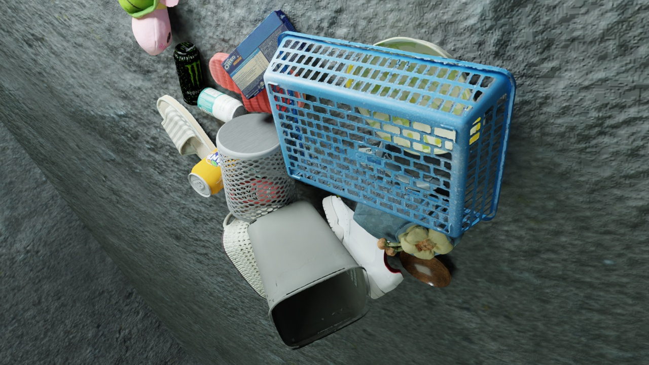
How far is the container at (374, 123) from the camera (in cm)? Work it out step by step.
Opposite edges: (265, 88), (509, 131)
Real span across the view: about 36.4 cm
Span in the image = sqrt((509 - 265)^2 + (131 - 88)^2) = 248 px
Focal length: about 470 px
Depth = focal length * real span / span in the image = 470 * 36.4 / 248 = 69.0 cm
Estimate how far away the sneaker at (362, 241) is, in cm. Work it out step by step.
Opposite edges: (333, 195), (390, 291)
Real span across the view: about 23.5 cm
Span in the image = sqrt((390 - 333)^2 + (291 - 195)^2) = 112 px
Depth = focal length * real span / span in the image = 470 * 23.5 / 112 = 98.6 cm
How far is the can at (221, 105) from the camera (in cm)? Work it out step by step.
Opposite edges: (201, 91), (244, 114)
Real span across the view: about 10.6 cm
Span in the image = sqrt((244 - 201)^2 + (114 - 91)^2) = 49 px
Depth = focal length * real span / span in the image = 470 * 10.6 / 49 = 101.7 cm
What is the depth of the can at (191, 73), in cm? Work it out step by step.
Opposite edges: (183, 42), (197, 104)
Real span across the view: about 13.8 cm
Span in the image = sqrt((197 - 183)^2 + (104 - 42)^2) = 64 px
Depth = focal length * real span / span in the image = 470 * 13.8 / 64 = 101.3 cm
